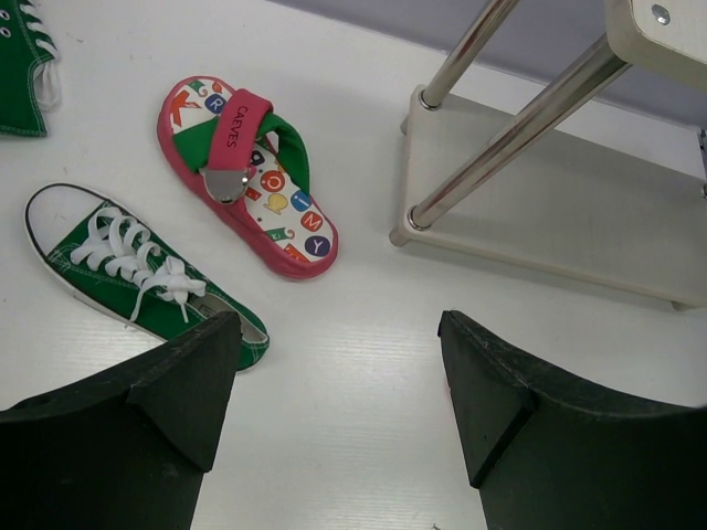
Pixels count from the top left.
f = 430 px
When the gripper slides sideways to push the green sneaker near (102,251), which side of the gripper leads, right or left, from the camera's view?
Answer: left
If the arm on the image's left takes whichever of the two is further left, which does it take, the green sneaker near (102,251) or the flip-flop near (214,126)?
Answer: the green sneaker
Which side edge of the frame is the flip-flop near (214,126) farthest from: left or right?
Answer: right
